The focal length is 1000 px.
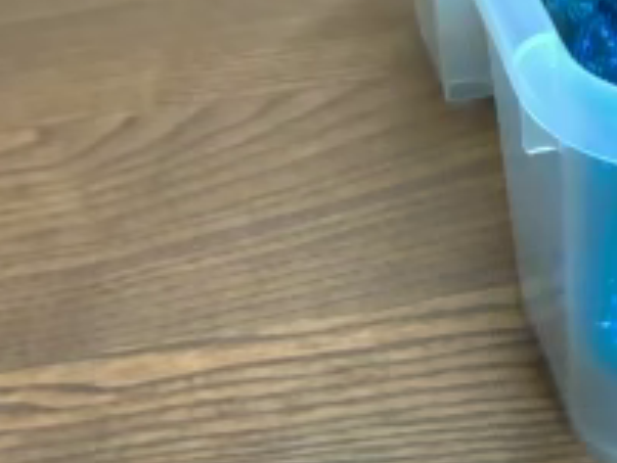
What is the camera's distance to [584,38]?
23.8 centimetres

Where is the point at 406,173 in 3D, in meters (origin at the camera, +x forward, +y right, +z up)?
(0.359, 0.036, 0.021)

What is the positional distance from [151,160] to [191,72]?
5.7cm

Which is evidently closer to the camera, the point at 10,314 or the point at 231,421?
the point at 231,421

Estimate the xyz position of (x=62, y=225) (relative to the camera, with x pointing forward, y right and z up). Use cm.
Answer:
(36.4, -8.6, 0.3)

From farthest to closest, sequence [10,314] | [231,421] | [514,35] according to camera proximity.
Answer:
[10,314] > [231,421] > [514,35]

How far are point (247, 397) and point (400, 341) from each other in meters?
0.05

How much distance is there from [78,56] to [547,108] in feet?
1.02

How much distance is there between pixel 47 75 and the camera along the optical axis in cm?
43.6

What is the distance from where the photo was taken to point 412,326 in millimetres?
310

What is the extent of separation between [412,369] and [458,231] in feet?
0.19

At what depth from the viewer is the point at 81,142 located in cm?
39.9

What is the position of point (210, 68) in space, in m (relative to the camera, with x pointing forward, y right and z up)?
(0.422, -0.041, 0.069)

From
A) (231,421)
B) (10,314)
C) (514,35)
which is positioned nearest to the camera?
(514,35)

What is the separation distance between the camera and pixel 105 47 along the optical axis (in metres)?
0.45

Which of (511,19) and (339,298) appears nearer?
(511,19)

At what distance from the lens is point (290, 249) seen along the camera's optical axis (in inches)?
13.42

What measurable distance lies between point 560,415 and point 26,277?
0.18 meters

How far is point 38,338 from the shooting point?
328mm

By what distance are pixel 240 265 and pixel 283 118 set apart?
7.9 cm

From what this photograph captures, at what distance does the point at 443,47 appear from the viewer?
0.37 meters

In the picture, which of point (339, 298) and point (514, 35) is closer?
point (514, 35)

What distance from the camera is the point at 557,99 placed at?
6.80 inches
